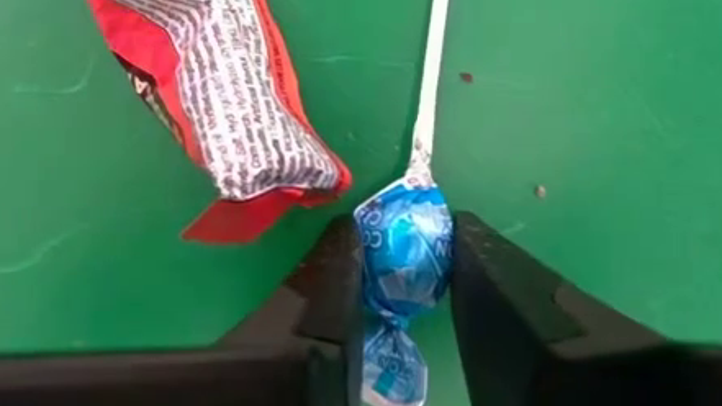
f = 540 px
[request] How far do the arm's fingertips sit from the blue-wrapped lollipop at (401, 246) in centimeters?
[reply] Approx. 1.5 centimeters
